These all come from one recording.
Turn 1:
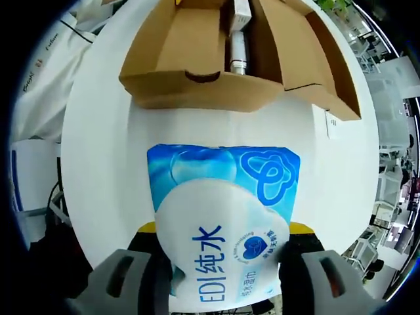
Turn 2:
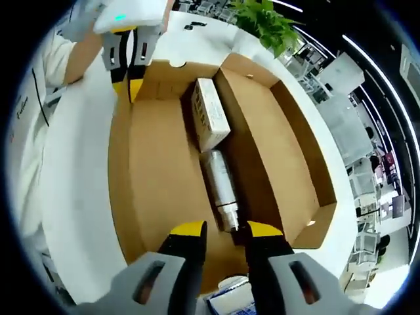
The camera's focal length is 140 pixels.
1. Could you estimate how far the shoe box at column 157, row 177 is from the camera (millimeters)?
The depth is 181 millimetres.
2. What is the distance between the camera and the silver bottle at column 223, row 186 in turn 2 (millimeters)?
Around 187 millimetres.
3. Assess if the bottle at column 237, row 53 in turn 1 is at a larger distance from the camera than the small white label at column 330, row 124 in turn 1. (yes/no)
No.
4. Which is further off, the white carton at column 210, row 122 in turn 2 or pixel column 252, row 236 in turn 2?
The farther one is the white carton at column 210, row 122 in turn 2.
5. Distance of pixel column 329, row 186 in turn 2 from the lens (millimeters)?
Depth: 199 millimetres.
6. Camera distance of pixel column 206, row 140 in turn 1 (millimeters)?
It's roughly 185 millimetres from the lens.
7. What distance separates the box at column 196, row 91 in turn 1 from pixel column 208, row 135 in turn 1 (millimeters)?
roughly 70 millimetres
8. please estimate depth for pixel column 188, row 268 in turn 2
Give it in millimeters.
54 millimetres or so.
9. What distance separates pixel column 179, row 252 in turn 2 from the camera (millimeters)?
Its depth is about 62 millimetres.
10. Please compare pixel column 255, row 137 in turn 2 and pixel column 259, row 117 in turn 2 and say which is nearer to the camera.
pixel column 255, row 137 in turn 2
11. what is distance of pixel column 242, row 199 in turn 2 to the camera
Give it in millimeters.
I'd say 185 millimetres.
